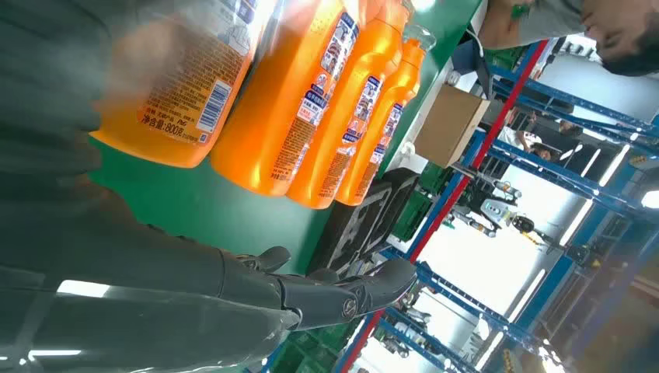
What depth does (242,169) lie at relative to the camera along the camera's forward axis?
0.303 m

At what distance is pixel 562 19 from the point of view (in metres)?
0.827

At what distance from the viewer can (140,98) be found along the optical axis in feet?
0.585

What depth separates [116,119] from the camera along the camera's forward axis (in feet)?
0.583

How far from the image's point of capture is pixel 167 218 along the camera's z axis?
0.329 metres

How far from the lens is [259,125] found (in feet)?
0.977

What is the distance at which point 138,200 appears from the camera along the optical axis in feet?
0.951

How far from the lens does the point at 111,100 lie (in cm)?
17.3

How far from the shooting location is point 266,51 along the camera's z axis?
29.2cm
